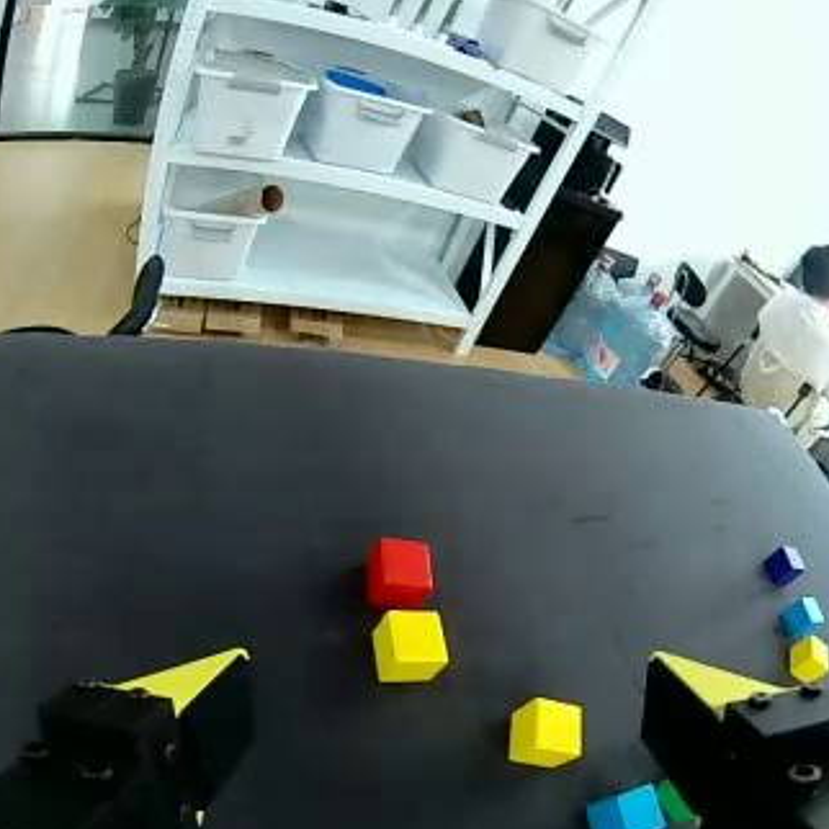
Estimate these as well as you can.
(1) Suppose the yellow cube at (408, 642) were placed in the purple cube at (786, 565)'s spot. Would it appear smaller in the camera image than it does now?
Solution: yes
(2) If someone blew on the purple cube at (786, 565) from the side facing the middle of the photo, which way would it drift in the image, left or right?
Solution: right
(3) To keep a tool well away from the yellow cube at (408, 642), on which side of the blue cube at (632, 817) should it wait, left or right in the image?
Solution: right
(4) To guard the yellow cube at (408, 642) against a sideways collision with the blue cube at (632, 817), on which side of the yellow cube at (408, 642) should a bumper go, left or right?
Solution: right
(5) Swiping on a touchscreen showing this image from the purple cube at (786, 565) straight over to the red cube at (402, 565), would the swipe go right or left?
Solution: left
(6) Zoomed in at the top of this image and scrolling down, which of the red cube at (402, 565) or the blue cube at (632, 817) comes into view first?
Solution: the red cube
